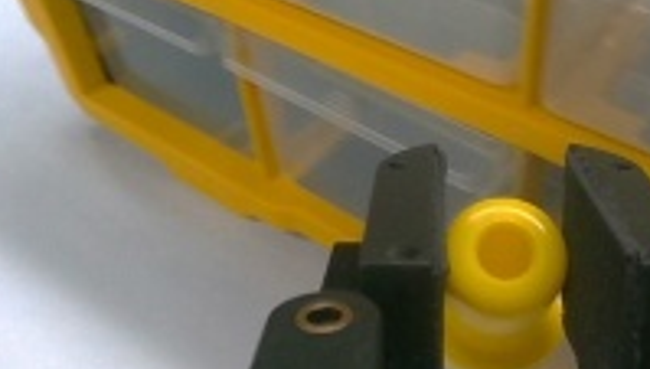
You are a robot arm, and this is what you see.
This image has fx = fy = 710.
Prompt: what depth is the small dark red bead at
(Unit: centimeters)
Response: not found

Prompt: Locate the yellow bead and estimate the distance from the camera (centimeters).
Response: (x=501, y=279), 9.1 cm

